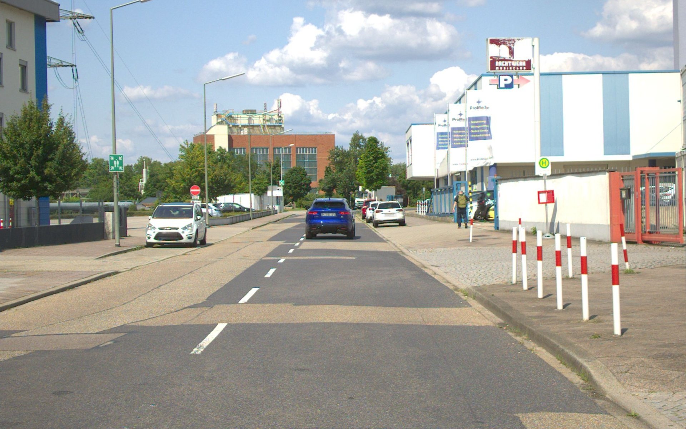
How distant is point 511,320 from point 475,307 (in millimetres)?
2971

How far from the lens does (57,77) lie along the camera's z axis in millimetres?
68781

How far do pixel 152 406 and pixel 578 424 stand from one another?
3316 mm

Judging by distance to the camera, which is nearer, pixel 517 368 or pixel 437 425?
pixel 437 425

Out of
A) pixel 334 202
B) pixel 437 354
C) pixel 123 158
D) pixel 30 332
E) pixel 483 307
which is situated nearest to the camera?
pixel 437 354

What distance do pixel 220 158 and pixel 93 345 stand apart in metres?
66.2

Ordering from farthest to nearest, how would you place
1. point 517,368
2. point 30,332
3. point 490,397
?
point 30,332 > point 517,368 > point 490,397

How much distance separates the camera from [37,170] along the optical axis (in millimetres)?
48927

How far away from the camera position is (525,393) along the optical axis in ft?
33.7

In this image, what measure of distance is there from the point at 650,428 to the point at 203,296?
13074mm

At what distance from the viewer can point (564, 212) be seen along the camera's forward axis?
40.3 metres

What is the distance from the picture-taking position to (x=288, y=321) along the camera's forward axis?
16565 mm

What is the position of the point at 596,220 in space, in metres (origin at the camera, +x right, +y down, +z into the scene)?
(7.77, 0.30, 37.13)

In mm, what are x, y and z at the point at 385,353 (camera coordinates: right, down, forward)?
(467, 1495, 12831)

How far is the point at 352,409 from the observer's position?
9.42m

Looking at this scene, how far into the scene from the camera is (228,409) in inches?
373

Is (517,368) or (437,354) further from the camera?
(437,354)

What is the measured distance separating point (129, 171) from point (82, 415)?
33.9 m

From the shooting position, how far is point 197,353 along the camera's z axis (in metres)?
13.0

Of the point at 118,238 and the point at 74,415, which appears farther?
the point at 118,238

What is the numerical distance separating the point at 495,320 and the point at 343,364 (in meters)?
5.25

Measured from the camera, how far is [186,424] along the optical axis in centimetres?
887

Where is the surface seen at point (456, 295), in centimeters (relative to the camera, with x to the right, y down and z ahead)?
(200, 146, 2125)
